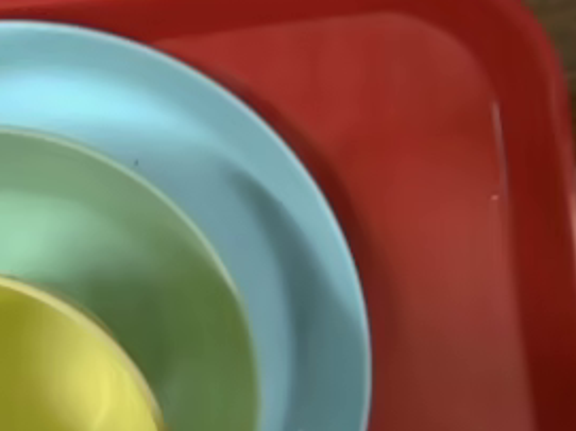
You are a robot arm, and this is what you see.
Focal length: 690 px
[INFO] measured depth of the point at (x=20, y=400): 175 millimeters
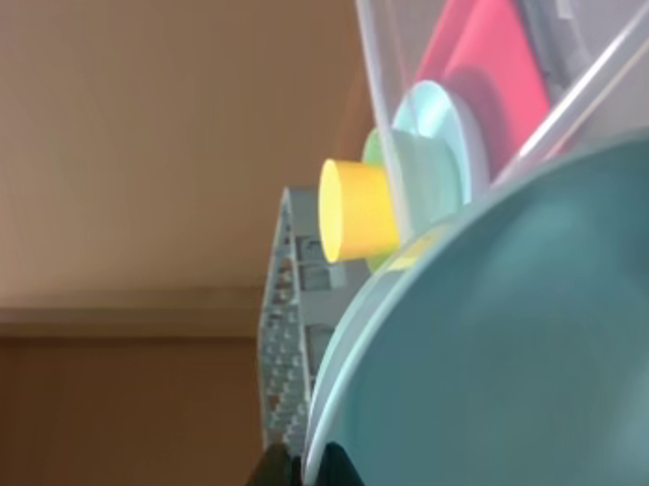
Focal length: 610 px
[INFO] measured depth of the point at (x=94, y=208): 786 millimeters
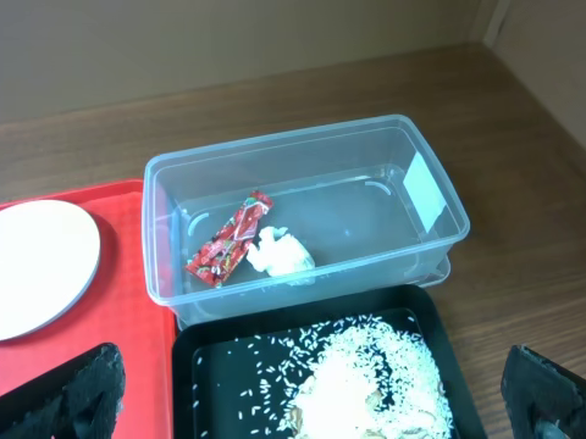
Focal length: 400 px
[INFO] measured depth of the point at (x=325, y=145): 480 millimeters
